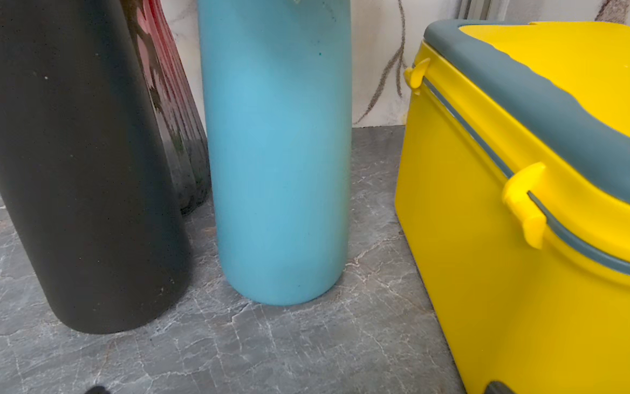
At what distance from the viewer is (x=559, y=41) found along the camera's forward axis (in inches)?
9.64

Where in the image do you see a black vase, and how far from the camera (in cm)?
[57,123], 16.7 cm

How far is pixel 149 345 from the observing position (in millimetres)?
238

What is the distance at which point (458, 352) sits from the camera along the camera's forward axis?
22.7cm

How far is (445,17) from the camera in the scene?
48.0cm

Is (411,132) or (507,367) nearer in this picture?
(507,367)

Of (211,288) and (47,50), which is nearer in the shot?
(47,50)

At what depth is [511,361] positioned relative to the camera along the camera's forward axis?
177 mm

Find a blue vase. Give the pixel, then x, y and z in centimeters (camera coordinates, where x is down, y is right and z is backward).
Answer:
(275, 139), at (-2.8, -2.1, -19.1)

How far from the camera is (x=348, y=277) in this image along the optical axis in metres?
0.294

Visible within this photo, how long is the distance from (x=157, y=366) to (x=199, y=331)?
33 millimetres

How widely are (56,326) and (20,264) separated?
0.273ft

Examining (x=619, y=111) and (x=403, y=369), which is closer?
(x=619, y=111)

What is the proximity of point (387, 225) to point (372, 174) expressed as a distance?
0.089 metres

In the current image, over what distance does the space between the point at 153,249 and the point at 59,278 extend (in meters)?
0.056

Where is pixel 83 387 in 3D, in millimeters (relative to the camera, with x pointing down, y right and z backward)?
(109, -142, -212)

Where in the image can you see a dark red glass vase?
[157,55]

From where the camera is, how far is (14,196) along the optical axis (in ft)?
0.605

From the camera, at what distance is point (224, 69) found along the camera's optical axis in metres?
0.184

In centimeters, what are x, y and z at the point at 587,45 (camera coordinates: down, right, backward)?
(-8.8, 17.0, -24.3)

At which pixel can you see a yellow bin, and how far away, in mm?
(604, 279), 133 mm
